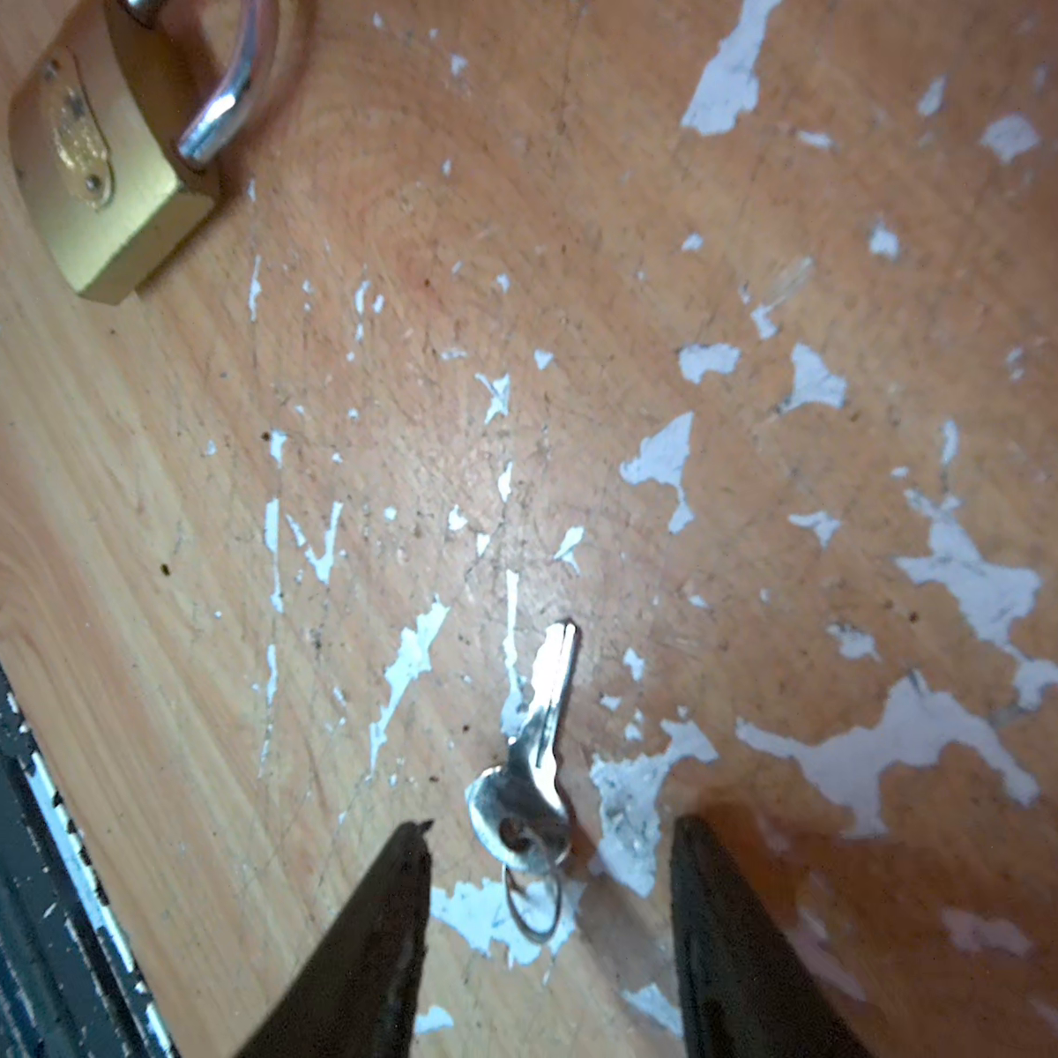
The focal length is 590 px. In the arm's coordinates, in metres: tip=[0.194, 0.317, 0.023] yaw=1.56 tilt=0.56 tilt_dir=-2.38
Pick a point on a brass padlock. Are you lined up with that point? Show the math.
Brass padlock: pixel (108, 175)
Going straight down, the gripper lands at: (569, 811)
Gap right in the image ~ -0.094 m
Gap up in the image ~ 0.112 m
Image right, in the arm's axes = (cos(yaw), sin(yaw)) = (cos(1.56), sin(1.56)) = (0.011, 1.000)
Image up, in the arm's axes = (-sin(yaw), cos(yaw)) = (-1.000, 0.011)
Move = gap right * image right + gap up * image up = -0.094 * (0.011, 1.000) + 0.112 * (-1.000, 0.011) = (-0.113, -0.093) m
Target = tip + move = (0.194, 0.317) + (-0.113, -0.093) = (0.081, 0.224) m
Distance to move = sqrt((-0.113)**2 + (-0.093)**2) = 0.146 m
Lined up (within 0.02 m)? 0.146 >= 0.02, so no
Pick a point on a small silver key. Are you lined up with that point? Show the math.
Small silver key: pixel (540, 733)
Going straight down, the gripper lands at: (569, 811)
Gap right in the image ~ -0.006 m
Gap up in the image ~ 0.012 m
Image right, in the arm's axes = (cos(yaw), sin(yaw)) = (cos(1.56), sin(1.56)) = (0.011, 1.000)
Image up, in the arm's axes = (-sin(yaw), cos(yaw)) = (-1.000, 0.011)
Move = gap right * image right + gap up * image up = -0.006 * (0.011, 1.000) + 0.012 * (-1.000, 0.011) = (-0.012, -0.006) m
Target = tip + move = (0.194, 0.317) + (-0.012, -0.006) = (0.182, 0.311) m
Distance to move = sqrt((-0.012)**2 + (-0.006)**2) = 0.013 m
Lined up (within 0.02 m)? 0.013 < 0.02, so yes
